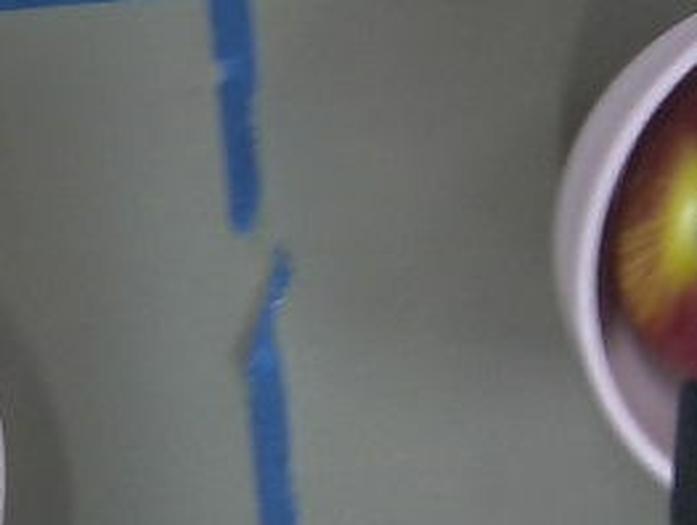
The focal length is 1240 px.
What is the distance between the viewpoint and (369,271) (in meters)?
0.30

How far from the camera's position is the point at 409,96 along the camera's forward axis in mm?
288

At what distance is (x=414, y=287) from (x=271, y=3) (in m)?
0.08

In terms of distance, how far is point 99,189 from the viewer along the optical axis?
281 millimetres

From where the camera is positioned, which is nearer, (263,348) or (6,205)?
(6,205)

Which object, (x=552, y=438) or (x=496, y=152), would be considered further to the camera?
(x=552, y=438)

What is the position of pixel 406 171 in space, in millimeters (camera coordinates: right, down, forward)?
(14, -22, 294)

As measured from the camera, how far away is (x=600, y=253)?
0.28 meters

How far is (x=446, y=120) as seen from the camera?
11.49 inches

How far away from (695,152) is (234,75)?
0.332 ft

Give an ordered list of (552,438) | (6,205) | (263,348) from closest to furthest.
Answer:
(6,205) < (263,348) < (552,438)

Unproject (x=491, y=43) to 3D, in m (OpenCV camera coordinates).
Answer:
(0.033, -0.051, 0.288)

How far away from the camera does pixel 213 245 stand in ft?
0.95

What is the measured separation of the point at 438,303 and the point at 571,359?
3.8 cm

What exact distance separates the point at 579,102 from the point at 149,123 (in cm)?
10.1

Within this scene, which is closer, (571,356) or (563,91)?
(563,91)

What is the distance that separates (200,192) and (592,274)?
89 mm

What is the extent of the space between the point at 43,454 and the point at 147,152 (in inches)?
3.10

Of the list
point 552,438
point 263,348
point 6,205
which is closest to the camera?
point 6,205

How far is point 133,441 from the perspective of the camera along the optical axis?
30.3cm

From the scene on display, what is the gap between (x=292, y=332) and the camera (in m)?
0.30

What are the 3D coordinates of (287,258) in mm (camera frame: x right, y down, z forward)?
(-15, -1, 296)

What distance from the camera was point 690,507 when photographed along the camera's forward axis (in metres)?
0.15
